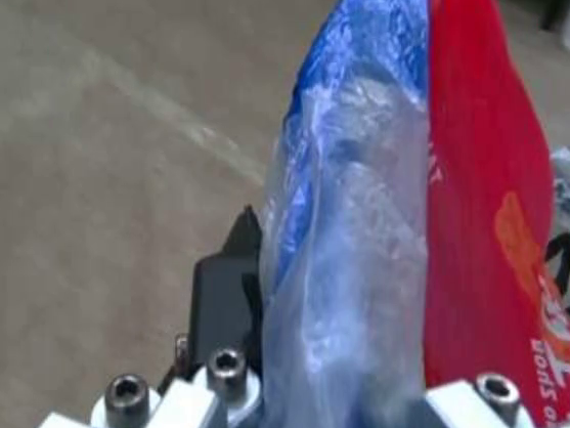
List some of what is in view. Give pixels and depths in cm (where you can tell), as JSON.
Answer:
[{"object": "clear blue-edged bag", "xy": [342, 220]}, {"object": "red wrapper", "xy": [490, 231], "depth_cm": 10.7}]

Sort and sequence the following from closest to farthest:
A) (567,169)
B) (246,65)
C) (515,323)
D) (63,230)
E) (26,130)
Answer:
1. (515,323)
2. (567,169)
3. (63,230)
4. (26,130)
5. (246,65)

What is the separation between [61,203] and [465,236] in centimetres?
57.3

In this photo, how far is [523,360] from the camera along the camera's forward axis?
0.11m

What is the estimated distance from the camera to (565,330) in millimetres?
117

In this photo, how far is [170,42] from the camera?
35.03 inches

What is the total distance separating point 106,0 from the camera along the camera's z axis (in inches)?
36.52

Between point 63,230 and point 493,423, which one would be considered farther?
point 63,230

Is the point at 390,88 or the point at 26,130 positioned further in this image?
the point at 26,130

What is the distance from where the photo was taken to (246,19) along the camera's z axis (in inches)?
40.20

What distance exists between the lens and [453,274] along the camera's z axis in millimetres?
107

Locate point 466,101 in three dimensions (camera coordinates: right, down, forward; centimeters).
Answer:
(3.5, -1.6, 10.1)

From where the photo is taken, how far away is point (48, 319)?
483mm

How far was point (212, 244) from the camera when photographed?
603 mm

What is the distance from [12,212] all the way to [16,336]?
144mm

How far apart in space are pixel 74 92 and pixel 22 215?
0.22 m

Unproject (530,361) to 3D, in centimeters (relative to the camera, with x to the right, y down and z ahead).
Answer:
(5.2, 2.4, 11.1)
